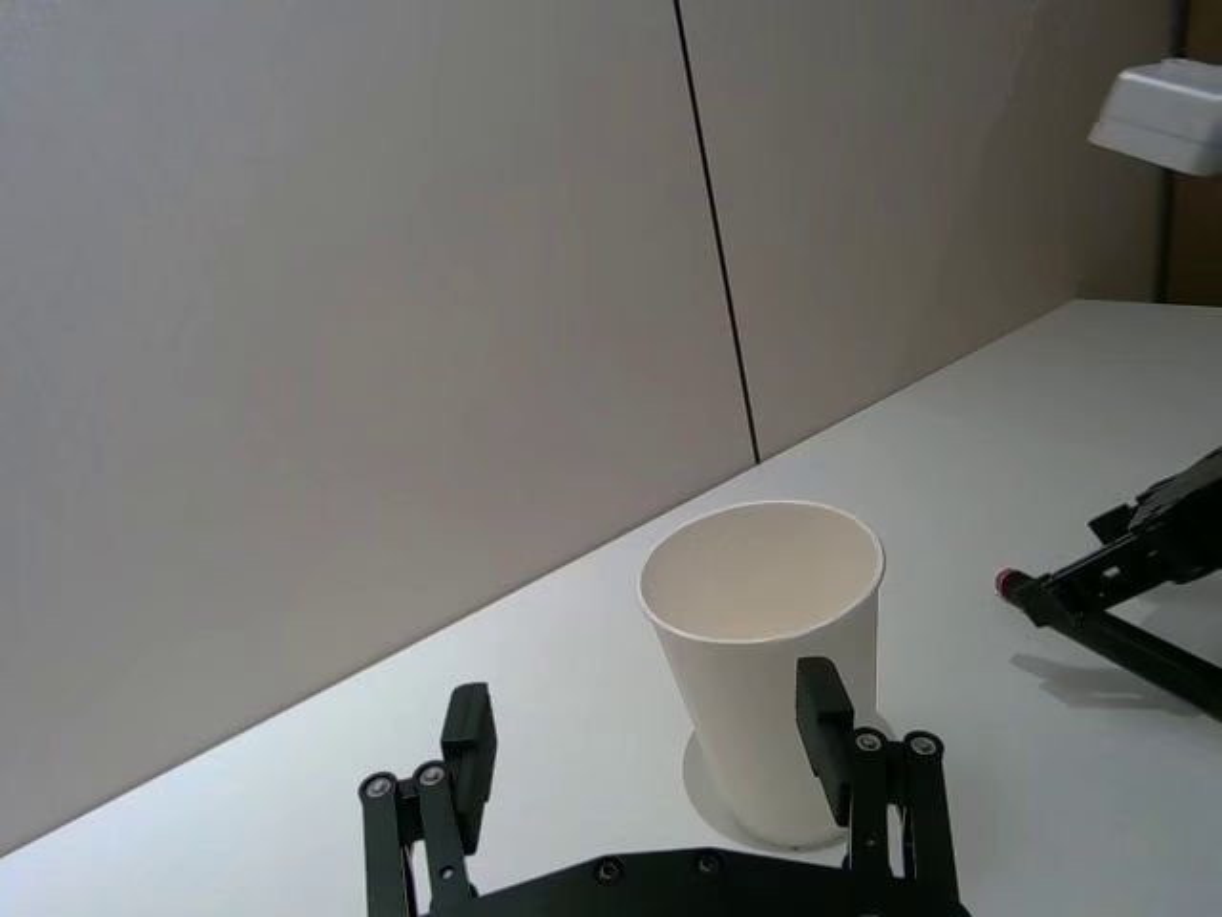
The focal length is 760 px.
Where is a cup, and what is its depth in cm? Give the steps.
Pixel: (755, 602)
Edges: (754, 840), (762, 500)
Size in pixels = sqrt((762 - 754)**2 + (840 - 500)**2) = 340 px
True size ~ 13.2 cm
Distance = focal length * true size / size in pixels = 760 * 13.2 / 340 = 29.5 cm
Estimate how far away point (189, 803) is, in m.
0.380
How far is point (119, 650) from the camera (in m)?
0.379
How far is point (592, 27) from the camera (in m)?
0.440
